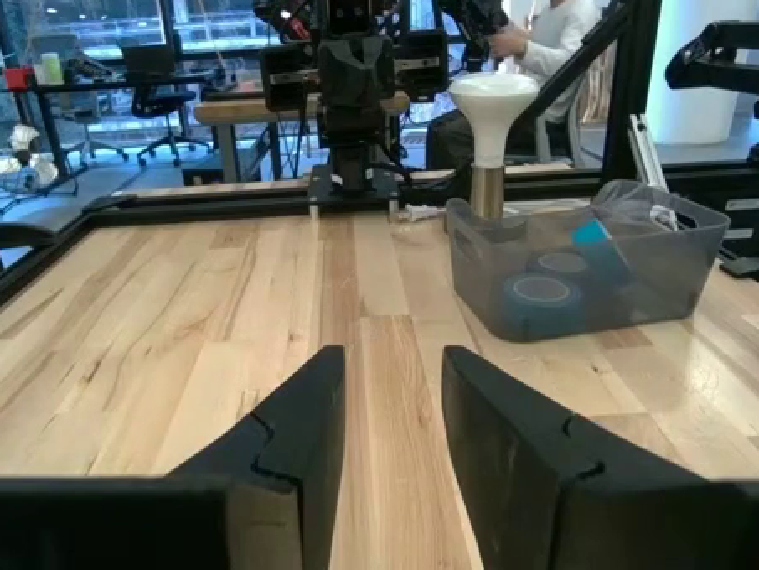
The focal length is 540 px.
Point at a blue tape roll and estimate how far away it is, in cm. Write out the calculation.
Position in the image: (542, 316)
Opposite edges: (501, 306), (582, 306)
Size in pixels = 582 - 501 = 81 px
Physical size: about 6.3 cm
Depth = focal length * physical size / size in pixels = 540 * 6.3 / 81 = 42.0 cm
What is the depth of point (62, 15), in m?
4.049
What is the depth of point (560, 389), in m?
0.369
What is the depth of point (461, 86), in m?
0.572
